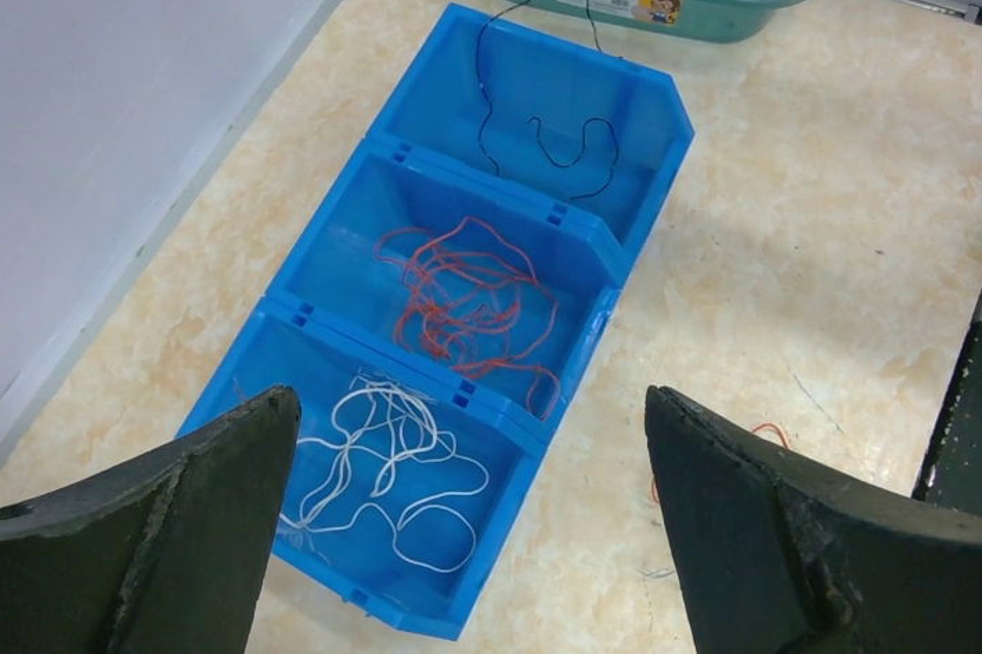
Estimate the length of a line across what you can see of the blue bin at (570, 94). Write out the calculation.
Real span ≈ 24.2 cm
Opposite edges: (418, 55), (672, 182)
Span in pixels = √((672 - 418)² + (182 - 55)²) = 284 px
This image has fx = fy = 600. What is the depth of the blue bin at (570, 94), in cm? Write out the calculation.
Distance from the camera = focal length · real span / span in pixels = 600 · 24.2 / 284 = 51.1 cm
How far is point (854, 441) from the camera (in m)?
0.486
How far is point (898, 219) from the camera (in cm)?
54.0
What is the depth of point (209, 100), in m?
0.628
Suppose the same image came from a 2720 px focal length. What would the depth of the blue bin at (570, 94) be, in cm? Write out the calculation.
Distance from the camera = focal length · real span / span in pixels = 2720 · 24.2 / 284 = 231.8 cm
